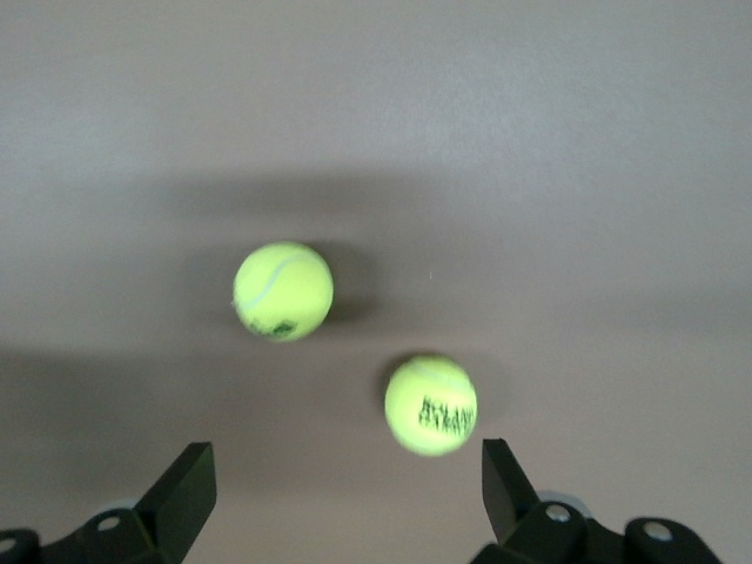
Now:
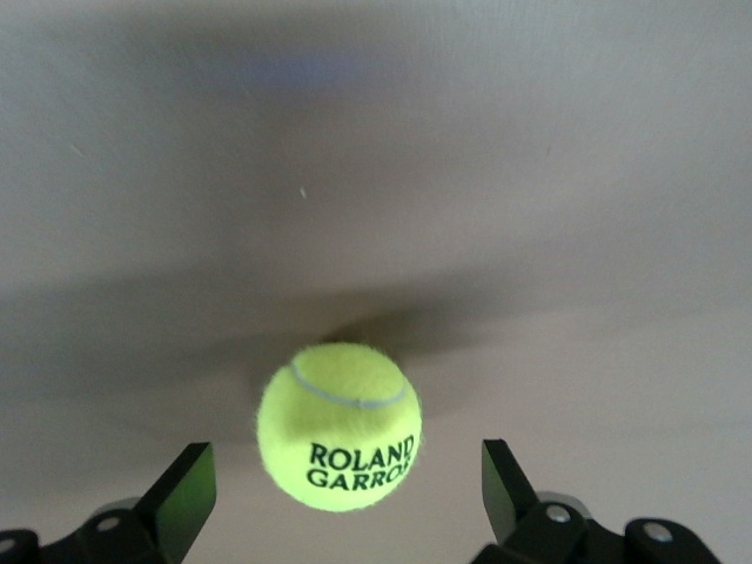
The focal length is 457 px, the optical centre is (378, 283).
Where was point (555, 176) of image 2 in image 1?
[561, 281]
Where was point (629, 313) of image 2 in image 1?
[603, 367]
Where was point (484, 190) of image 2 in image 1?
[523, 283]
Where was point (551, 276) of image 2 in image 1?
[557, 337]
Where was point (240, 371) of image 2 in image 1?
[369, 370]
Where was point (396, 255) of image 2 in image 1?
[472, 312]
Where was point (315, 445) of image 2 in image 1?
[425, 396]
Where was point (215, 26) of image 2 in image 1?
[408, 192]
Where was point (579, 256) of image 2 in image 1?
[574, 327]
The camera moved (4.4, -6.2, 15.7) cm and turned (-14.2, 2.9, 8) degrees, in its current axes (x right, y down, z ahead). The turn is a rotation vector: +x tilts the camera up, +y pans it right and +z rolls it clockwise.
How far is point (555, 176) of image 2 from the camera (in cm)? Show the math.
Match in image 1: (561, 281)
Lens distortion: small
Corrected for the turn = (561, 281) rotated by (14.2, -2.9, -8) degrees = (531, 142)
Shift in y = 142 − 176 = -34 px
Pixels from centre = 142 − 283 = -141 px
Depth = (focal length × move down − pixels from centre × move ahead) / shift = (457 × (-6.2) − (-141) × 15.7) / (-34) = (-2833.4 − (-2213.7)) / (-34) = -619.7 / (-34) = 18.2 cm
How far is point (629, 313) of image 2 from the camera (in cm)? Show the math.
Match in image 1: (603, 367)
Lens distortion: small
Corrected for the turn = (603, 367) rotated by (14.2, -2.9, -8) degrees = (575, 223)
Shift in y = 223 − 313 = -90 px
Pixels from centre = 223 − 283 = -60 px
Depth = (focal length × move down − pixels from centre × move ahead) / shift = (457 × (-6.2) − (-60) × 15.7) / (-90) = (-2833.4 − (-942)) / (-90) = -1891.4 / (-90) = 21.0 cm
